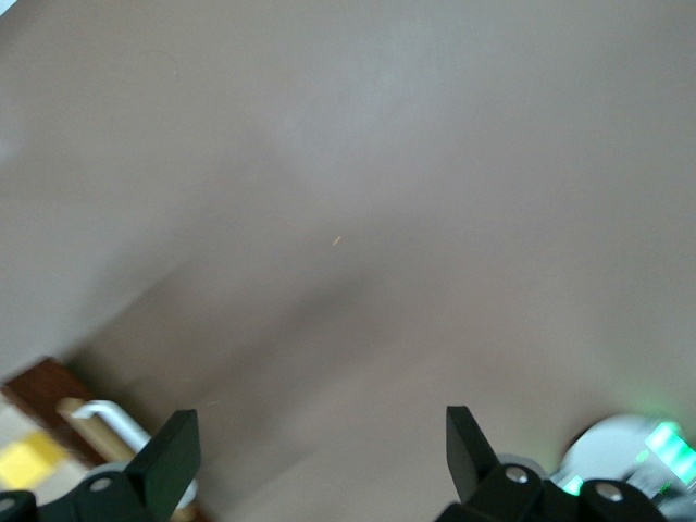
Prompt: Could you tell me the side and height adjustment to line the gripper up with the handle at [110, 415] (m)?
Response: 0.268m to the left, 0.157m down

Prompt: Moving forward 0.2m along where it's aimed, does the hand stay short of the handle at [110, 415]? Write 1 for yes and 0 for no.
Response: 1

